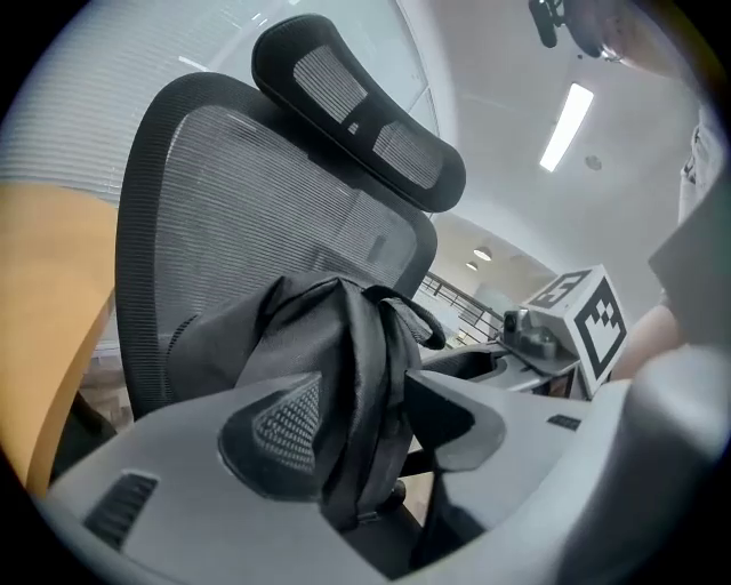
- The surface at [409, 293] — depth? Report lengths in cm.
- Looks like 37.5 centimeters.
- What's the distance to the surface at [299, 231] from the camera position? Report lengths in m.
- It's 0.241 meters away.
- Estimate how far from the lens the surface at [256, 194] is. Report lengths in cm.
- 17.7 centimeters, roughly.
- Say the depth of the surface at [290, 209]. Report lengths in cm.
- Around 21.9 centimeters.
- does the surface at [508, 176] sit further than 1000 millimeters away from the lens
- Yes
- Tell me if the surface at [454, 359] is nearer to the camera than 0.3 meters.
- Yes
